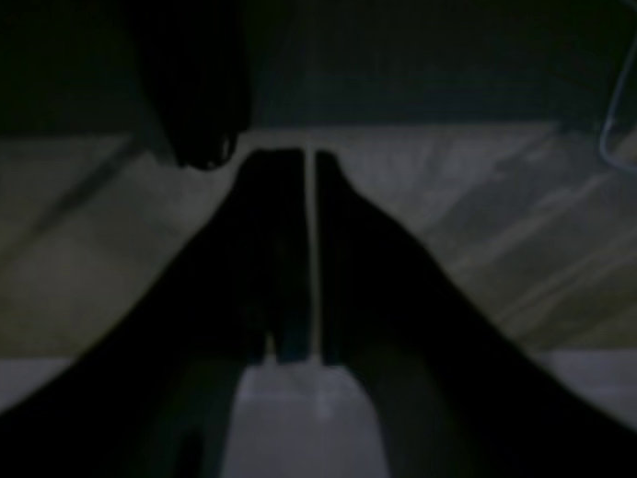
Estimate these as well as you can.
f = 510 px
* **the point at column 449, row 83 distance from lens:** 36.0 centimetres
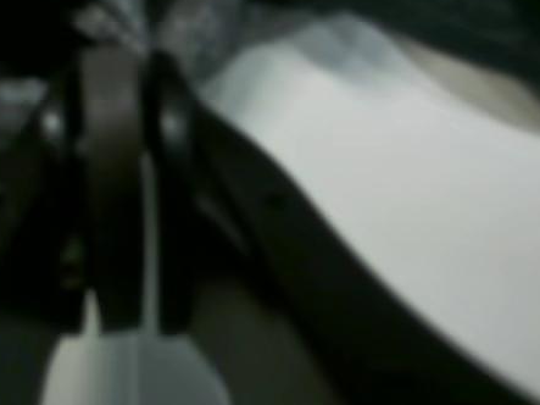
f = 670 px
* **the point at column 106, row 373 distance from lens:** 12.1 centimetres
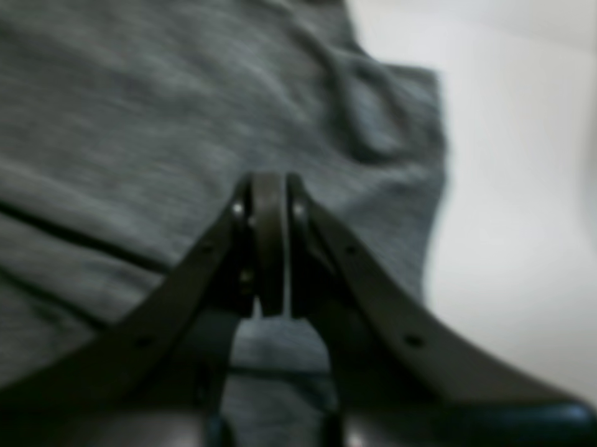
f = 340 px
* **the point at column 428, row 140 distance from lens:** 19.7 centimetres
